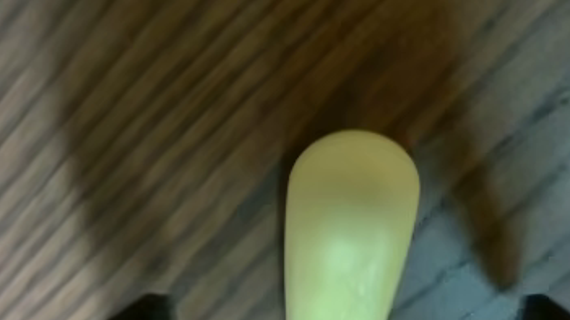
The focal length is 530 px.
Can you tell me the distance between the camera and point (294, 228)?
92 mm

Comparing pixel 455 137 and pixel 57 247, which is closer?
pixel 455 137

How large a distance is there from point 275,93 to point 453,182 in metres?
0.04

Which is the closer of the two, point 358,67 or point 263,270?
point 358,67

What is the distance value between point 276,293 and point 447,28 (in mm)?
61

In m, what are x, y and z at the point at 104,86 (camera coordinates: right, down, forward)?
(-0.030, -0.013, 0.092)

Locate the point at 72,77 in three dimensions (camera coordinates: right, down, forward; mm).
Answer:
(-36, -14, 92)

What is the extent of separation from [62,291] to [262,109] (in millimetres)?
59

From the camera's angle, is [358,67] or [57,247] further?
[57,247]

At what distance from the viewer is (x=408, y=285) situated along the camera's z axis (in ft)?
0.34

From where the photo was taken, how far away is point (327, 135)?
90 millimetres

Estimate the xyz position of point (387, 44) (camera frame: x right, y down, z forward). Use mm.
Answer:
(17, -18, 83)

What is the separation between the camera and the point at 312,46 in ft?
0.28

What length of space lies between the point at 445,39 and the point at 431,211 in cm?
3.2

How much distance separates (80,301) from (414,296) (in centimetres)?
6.9

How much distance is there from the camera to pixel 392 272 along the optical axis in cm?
9.3

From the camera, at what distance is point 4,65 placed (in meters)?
0.09

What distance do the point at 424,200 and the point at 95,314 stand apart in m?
0.07

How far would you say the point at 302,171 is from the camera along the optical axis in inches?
3.46

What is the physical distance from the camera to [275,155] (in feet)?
0.31

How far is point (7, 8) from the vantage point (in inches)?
3.46
